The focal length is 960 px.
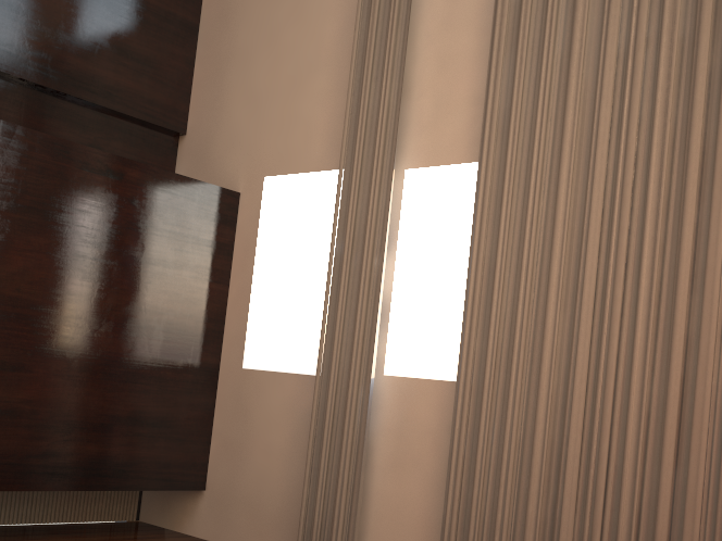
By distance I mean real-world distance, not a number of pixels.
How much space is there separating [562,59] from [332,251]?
1.51 m

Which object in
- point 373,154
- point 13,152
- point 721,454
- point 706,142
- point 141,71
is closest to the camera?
point 721,454

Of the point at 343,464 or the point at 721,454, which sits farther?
the point at 343,464

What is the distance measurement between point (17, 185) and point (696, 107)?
123 inches

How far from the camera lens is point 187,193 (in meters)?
5.50

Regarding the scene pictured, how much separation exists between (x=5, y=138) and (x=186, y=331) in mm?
1478

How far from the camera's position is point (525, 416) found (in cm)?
424

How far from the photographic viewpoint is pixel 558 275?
13.8 feet

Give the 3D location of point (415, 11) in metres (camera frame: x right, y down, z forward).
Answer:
(0.28, -1.35, 5.13)

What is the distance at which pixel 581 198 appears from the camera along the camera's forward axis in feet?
14.0

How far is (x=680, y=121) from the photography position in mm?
4021

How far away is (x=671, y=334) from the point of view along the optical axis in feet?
12.6

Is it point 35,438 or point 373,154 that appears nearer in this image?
point 35,438

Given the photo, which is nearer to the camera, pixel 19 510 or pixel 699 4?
pixel 699 4

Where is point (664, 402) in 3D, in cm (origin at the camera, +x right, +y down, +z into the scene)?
(119, 52, 381)

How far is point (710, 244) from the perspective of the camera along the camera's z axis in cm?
379

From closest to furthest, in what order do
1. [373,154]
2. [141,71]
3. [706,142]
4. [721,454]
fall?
[721,454] < [706,142] < [373,154] < [141,71]

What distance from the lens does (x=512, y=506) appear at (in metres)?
4.20

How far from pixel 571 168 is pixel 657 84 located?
48 cm

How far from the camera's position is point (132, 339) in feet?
17.1

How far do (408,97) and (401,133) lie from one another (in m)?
0.19

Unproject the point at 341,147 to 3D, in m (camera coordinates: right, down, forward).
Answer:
(-0.10, -0.65, 5.16)

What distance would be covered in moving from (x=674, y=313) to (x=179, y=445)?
114 inches
